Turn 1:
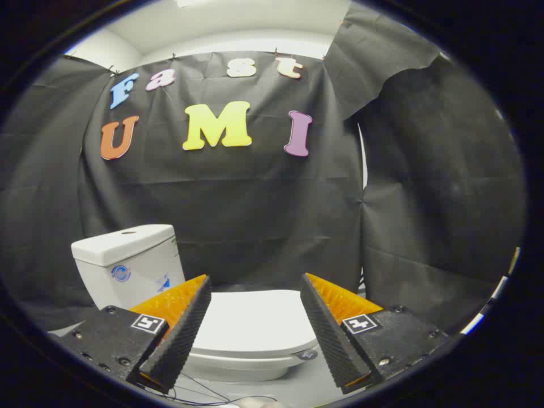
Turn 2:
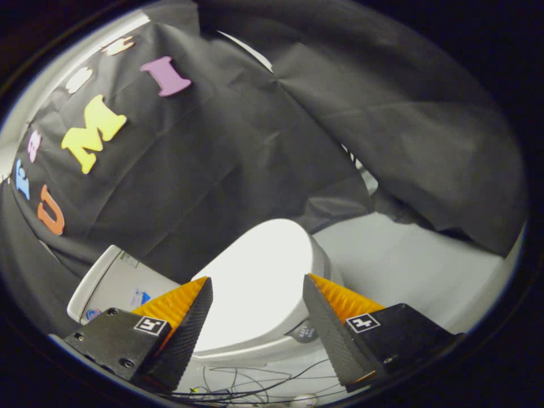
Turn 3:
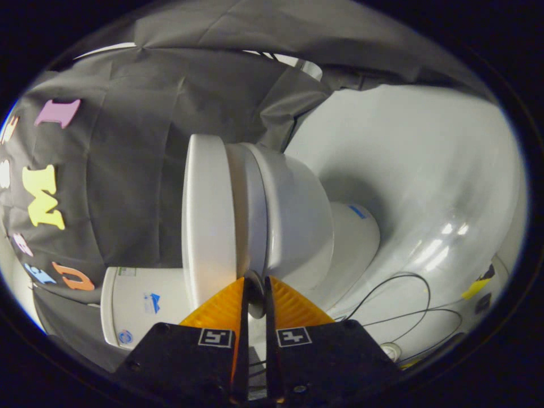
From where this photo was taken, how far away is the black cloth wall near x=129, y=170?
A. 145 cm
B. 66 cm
B
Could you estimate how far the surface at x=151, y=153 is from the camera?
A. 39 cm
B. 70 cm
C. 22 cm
B
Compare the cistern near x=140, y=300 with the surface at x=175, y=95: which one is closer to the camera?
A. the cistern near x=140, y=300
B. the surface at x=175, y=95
A
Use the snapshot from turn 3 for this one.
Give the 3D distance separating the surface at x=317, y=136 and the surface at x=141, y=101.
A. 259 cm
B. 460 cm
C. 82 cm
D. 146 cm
C
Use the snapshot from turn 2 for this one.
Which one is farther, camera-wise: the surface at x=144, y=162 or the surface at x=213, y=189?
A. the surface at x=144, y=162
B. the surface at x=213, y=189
B
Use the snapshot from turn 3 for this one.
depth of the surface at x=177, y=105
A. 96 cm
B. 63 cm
B
